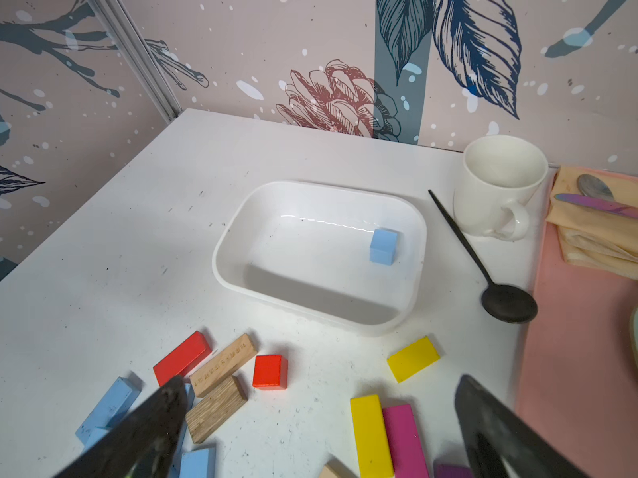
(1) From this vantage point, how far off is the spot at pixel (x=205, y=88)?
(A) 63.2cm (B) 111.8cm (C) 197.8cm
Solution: (A) 63.2cm
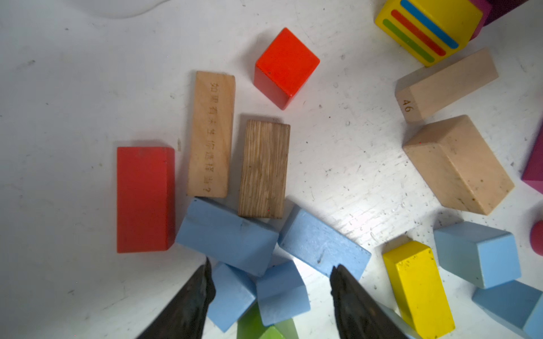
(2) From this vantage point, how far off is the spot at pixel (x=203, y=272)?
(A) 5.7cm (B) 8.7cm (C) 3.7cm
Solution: (B) 8.7cm
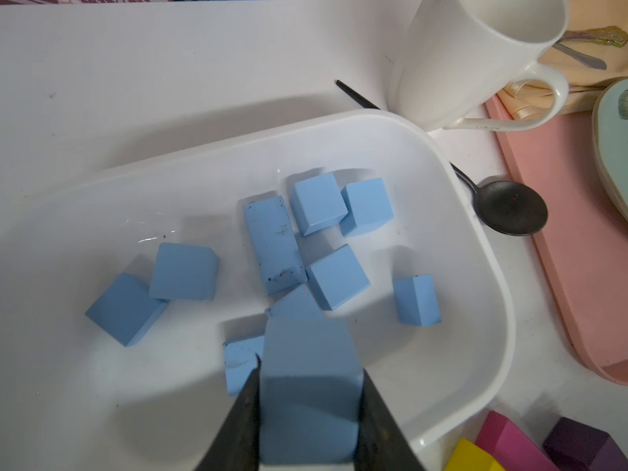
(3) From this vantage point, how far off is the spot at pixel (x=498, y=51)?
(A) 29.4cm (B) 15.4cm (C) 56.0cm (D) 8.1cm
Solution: (B) 15.4cm
